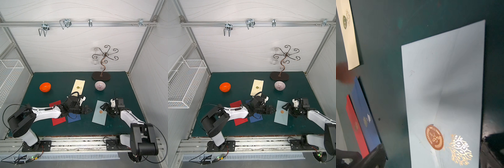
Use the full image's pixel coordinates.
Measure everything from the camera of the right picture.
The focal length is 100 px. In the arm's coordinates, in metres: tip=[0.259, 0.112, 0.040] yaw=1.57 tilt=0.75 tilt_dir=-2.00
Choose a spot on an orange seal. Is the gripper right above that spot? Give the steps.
Orange seal: at (434, 137)
Spot straight below the gripper: (448, 135)
Gap right in the image ≈ -0.021 m
Gap up in the image ≈ -0.012 m
Image right, in the arm's axes = (cos(yaw), sin(yaw)) = (cos(1.57), sin(1.57)) = (0.001, 1.000)
Image up, in the arm's axes = (-sin(yaw), cos(yaw)) = (-1.000, 0.001)
Move = gap right · image right + gap up · image up = -0.021 · (0.001, 1.000) + (-0.012) · (-1.000, 0.001) = (0.012, -0.021) m
Goal = tip + move = (0.259, 0.112) + (0.012, -0.021) = (0.271, 0.091) m
Distance to move = √(0.012² + (-0.021)²) = 0.024 m
Lined up (within 0.02 m)? 0.024 ≥ 0.02, so no
